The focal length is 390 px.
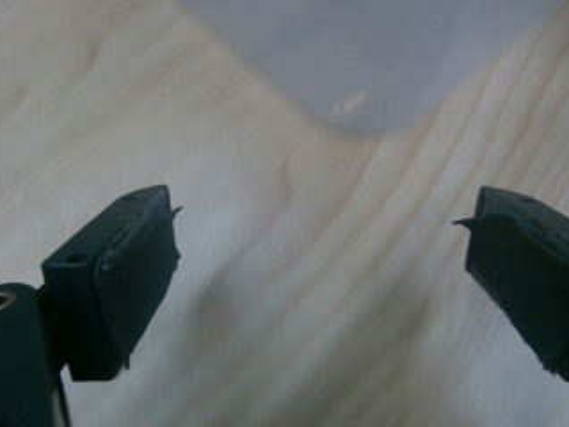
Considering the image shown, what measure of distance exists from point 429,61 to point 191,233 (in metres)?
0.115

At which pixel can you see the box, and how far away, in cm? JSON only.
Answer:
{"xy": [370, 61], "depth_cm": 15.4}

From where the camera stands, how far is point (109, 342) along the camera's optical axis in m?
0.073

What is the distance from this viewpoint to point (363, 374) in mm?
106

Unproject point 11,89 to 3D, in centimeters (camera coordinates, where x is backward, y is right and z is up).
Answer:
(-15.1, -10.5, 4.8)

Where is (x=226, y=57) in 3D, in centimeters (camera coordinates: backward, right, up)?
(-15.6, -2.3, 6.3)

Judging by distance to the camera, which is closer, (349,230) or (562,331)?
(562,331)

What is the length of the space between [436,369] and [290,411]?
4.2 cm

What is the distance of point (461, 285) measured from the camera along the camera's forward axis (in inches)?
4.56

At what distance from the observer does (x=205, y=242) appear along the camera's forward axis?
0.123 metres

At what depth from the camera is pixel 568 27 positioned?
16.1cm

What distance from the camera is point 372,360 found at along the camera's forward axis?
0.353 feet

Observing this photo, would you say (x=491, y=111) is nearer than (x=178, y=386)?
No

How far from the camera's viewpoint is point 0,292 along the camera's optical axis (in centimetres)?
6.8

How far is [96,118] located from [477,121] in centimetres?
14.1

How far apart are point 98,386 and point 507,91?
172 millimetres

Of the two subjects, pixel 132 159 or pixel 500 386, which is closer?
pixel 500 386

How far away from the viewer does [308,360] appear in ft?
0.354
